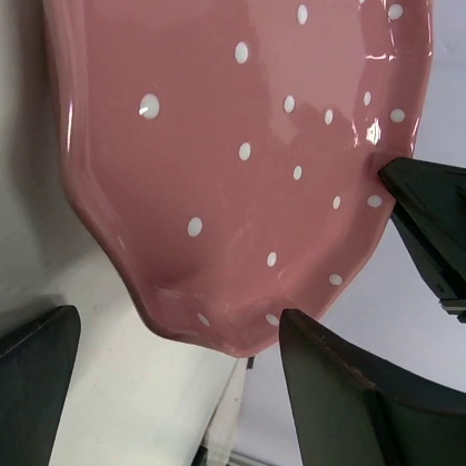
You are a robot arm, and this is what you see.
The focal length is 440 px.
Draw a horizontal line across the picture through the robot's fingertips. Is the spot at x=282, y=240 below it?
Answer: Nope.
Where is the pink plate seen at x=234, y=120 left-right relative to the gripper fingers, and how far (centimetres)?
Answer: Right: 1.9 centimetres.
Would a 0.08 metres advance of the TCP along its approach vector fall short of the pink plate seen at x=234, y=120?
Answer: Nope.
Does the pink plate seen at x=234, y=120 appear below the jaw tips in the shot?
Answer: Nope.
